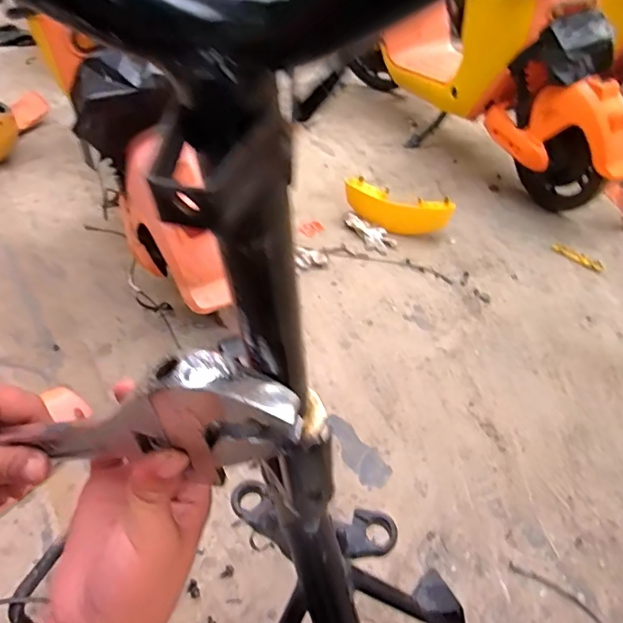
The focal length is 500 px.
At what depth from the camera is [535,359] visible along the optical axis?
1.132 meters

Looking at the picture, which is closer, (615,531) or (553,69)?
(615,531)

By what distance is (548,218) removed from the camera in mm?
1626

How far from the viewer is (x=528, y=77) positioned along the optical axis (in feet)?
4.886

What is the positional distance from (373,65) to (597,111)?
1393 millimetres

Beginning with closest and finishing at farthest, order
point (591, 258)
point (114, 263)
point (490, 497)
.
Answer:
point (490, 497)
point (114, 263)
point (591, 258)

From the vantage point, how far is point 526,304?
1313mm

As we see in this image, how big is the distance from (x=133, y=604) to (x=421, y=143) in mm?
1999

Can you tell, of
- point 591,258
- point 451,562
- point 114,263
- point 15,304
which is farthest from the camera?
point 591,258

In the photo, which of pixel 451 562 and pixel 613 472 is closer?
pixel 451 562

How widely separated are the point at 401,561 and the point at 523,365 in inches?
21.22

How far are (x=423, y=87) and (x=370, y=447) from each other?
1569 millimetres

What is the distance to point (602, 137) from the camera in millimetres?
1376

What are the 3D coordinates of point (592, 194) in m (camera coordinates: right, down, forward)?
(0.854, -0.356, 1.532)

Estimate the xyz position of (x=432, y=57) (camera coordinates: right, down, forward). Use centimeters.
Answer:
(48.7, -102.3, 202.8)

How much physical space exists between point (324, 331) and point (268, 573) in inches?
21.13

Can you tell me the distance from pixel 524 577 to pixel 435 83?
1692mm

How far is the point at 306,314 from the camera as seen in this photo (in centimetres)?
119.6

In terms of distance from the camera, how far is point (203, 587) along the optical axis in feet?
2.362

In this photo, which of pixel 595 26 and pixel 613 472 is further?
pixel 595 26

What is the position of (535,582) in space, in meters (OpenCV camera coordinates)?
(0.341, 0.413, 0.769)

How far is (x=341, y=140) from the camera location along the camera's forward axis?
2.054m

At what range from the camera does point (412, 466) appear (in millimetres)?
899
